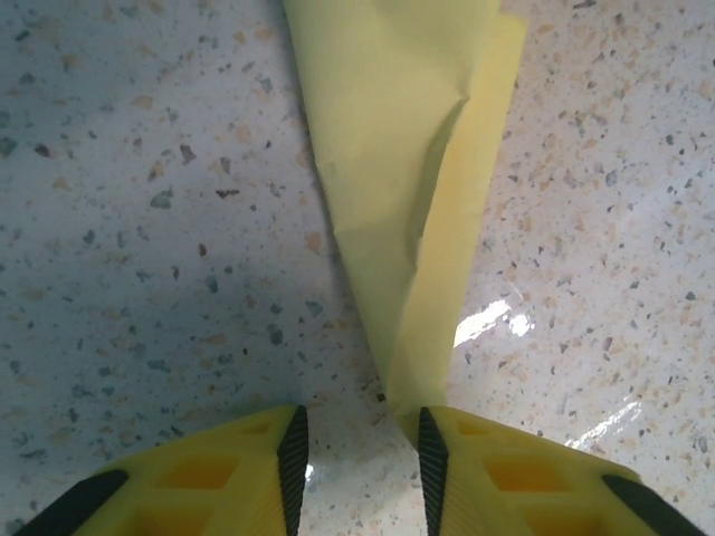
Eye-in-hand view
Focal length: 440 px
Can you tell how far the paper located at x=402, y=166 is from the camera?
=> In this image, the depth of the paper located at x=402, y=166 is roughly 8.7 cm.
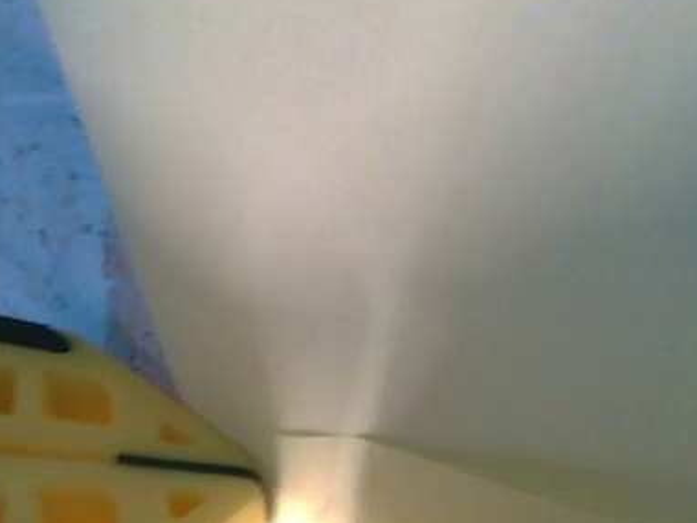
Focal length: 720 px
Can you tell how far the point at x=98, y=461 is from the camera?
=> In this image, the depth of the point at x=98, y=461 is roughly 9.1 cm.
